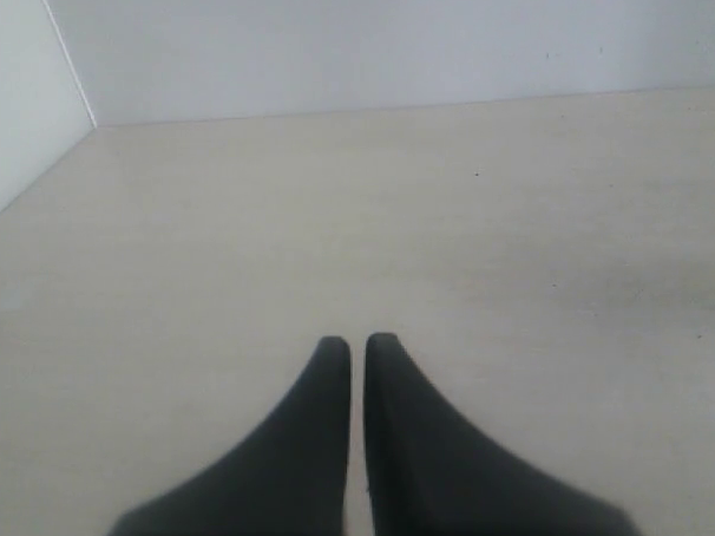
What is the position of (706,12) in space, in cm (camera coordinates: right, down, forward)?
(33.7, -24.7, 55.7)

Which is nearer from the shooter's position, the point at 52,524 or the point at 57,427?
the point at 52,524

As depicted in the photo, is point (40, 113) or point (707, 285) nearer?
point (707, 285)

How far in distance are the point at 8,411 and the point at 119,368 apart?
6.3 centimetres

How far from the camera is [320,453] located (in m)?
0.07

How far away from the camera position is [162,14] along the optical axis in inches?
24.23

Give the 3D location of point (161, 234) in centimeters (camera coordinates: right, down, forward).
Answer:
(-16.4, -2.8, 48.7)

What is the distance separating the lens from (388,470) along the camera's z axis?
78 millimetres

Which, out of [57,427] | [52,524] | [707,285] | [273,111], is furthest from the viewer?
[273,111]

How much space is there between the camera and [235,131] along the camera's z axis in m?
0.64

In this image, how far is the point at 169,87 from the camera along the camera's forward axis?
668mm

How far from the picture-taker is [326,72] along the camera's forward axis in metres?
0.64

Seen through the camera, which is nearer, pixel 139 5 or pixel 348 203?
pixel 348 203

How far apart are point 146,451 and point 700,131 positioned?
0.53 metres

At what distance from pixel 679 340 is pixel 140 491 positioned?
0.30m

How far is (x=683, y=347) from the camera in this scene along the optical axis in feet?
1.10

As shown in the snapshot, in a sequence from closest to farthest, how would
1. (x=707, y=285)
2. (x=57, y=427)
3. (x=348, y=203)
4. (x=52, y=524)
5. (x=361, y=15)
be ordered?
(x=52, y=524) < (x=57, y=427) < (x=707, y=285) < (x=348, y=203) < (x=361, y=15)

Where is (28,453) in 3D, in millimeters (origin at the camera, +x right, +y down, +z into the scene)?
(-177, 100, 320)

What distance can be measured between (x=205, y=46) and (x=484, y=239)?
39.5 centimetres

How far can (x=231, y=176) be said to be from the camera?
55.8 cm

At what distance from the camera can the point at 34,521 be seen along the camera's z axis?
288mm

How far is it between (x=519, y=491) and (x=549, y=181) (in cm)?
46.6

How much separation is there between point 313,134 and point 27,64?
0.30 metres
